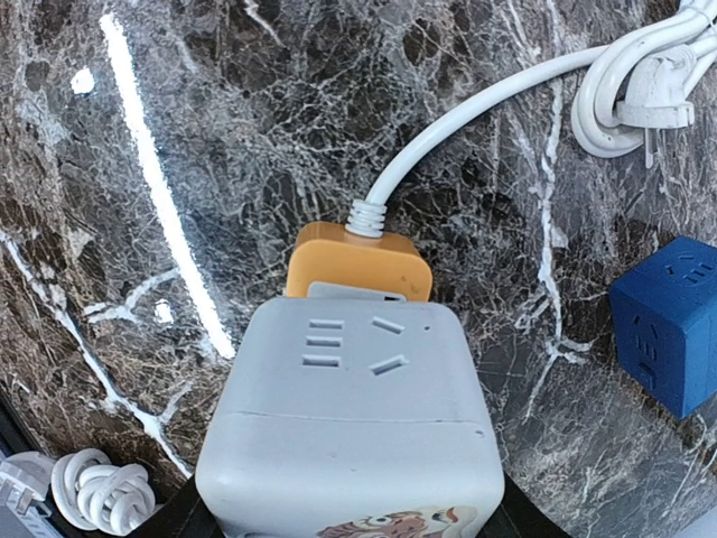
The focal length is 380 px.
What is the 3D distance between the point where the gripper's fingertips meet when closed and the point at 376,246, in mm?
68

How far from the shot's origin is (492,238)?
156mm

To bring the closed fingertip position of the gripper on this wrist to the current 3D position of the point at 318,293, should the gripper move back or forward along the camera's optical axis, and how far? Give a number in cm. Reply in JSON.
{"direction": "forward", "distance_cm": 2.7}

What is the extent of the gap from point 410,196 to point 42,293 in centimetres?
18.8

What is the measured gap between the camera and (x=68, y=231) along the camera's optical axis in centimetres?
14.7

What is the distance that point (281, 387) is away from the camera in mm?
72

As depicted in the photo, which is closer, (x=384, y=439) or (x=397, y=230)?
(x=384, y=439)

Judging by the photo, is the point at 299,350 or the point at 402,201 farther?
the point at 402,201

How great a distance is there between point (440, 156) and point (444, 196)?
16 mm

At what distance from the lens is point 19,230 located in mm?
145

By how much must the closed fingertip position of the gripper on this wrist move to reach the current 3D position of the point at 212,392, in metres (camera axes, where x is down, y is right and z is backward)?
(0.008, -0.067, -0.081)

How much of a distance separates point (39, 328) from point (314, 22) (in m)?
0.203

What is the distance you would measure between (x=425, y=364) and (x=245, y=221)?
0.328ft

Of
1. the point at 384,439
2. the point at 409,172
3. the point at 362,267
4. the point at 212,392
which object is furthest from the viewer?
the point at 212,392

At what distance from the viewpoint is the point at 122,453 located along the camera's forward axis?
18.8cm

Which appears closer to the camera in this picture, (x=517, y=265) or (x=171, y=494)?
(x=171, y=494)

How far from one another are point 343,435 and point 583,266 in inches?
6.06

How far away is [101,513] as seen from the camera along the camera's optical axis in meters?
0.150

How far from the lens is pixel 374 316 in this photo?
92 mm

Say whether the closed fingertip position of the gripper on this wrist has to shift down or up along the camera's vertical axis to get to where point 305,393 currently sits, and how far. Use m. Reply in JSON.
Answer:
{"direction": "up", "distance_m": 0.028}

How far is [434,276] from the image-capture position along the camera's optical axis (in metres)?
0.160

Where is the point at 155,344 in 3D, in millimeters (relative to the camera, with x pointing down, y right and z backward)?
(36, -92, -165)

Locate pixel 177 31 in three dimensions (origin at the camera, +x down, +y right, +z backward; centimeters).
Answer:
(-9.6, -6.9, -12.5)

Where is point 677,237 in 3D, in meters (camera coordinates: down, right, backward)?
(-0.018, 0.179, -0.155)

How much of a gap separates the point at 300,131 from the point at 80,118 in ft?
0.333

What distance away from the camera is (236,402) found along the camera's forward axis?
0.224ft

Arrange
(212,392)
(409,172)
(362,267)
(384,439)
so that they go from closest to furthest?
(384,439)
(362,267)
(409,172)
(212,392)
